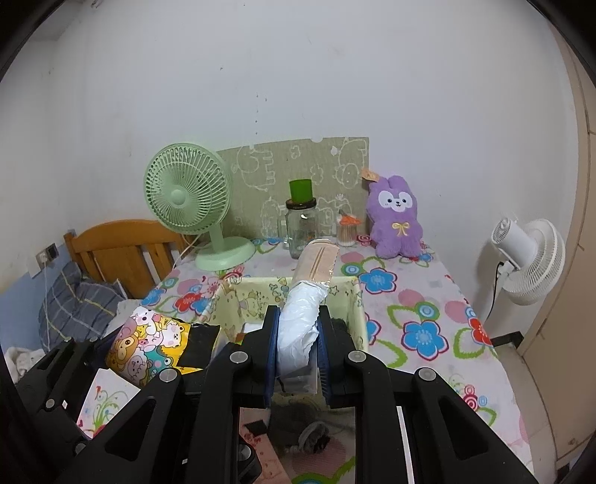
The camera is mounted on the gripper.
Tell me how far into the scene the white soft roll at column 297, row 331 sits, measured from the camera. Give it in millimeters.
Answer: Roughly 94 millimetres.
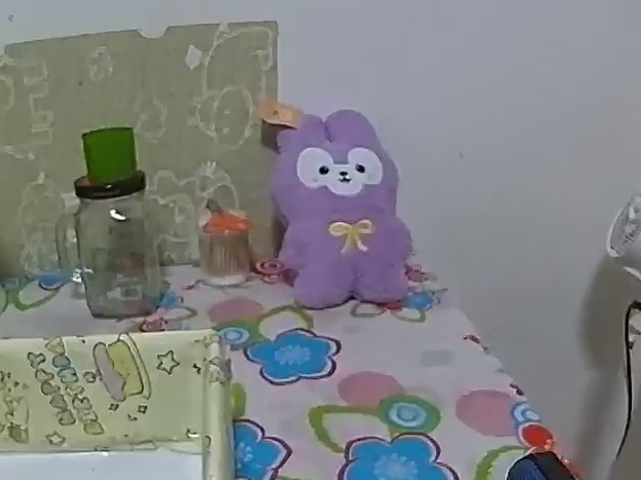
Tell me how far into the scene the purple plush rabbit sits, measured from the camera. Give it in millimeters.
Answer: Roughly 633 millimetres.
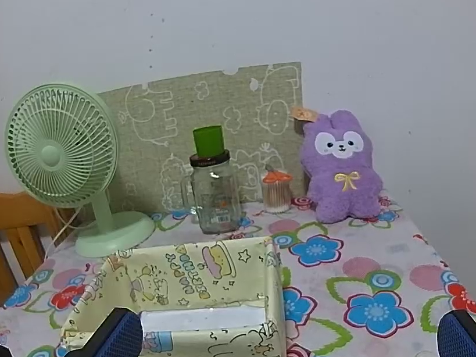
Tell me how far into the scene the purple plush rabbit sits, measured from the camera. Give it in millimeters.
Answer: Roughly 613 millimetres.
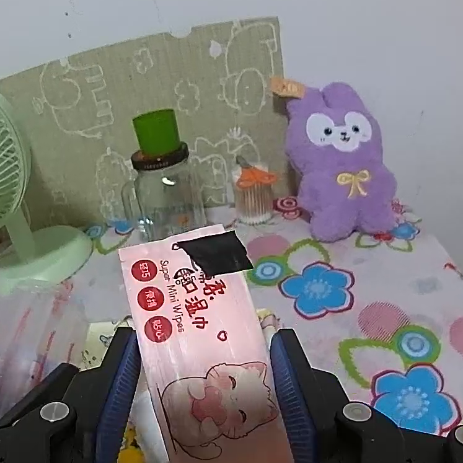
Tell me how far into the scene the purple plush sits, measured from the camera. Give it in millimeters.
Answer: Roughly 443 millimetres.
